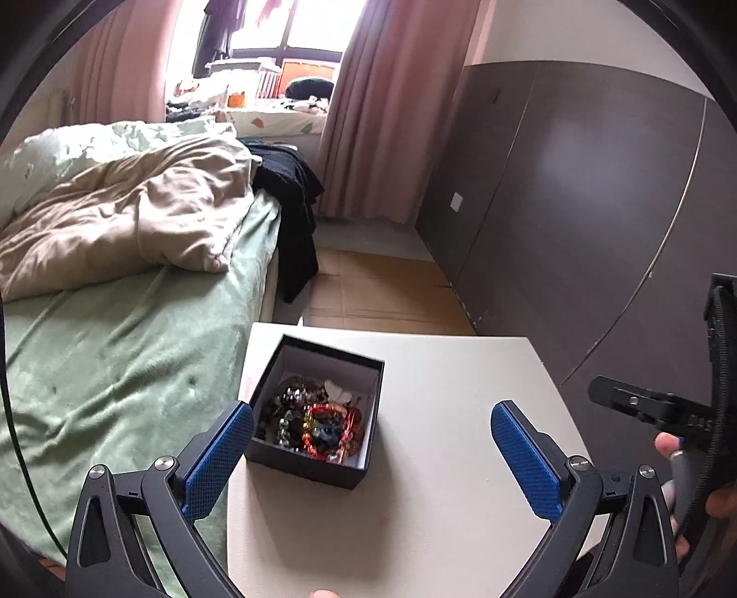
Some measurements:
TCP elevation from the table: 15cm
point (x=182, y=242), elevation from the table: 5cm
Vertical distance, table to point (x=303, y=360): 3cm
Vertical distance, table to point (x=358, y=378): 3cm
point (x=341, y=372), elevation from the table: 3cm
